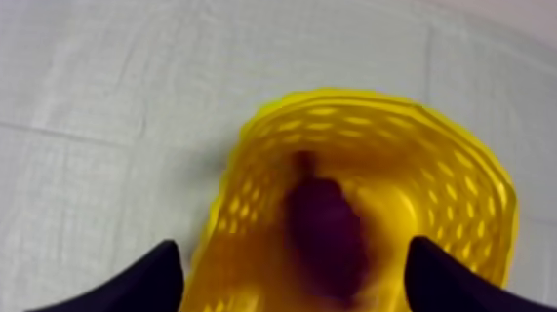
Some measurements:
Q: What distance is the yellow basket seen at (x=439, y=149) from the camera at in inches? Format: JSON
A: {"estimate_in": 8.7}
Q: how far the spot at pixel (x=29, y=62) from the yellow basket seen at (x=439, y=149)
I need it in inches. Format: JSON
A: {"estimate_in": 14.2}
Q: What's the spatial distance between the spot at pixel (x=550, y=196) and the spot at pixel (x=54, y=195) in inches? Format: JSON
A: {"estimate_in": 17.9}
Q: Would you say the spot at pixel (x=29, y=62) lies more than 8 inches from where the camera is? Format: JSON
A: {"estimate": true}
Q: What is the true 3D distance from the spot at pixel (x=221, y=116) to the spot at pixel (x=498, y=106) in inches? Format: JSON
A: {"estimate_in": 10.0}
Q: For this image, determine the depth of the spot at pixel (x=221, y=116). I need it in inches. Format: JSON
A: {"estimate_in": 11.7}
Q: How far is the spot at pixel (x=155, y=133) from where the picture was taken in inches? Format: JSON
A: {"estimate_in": 11.5}
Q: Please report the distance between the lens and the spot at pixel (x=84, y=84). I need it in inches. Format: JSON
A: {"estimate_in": 11.7}
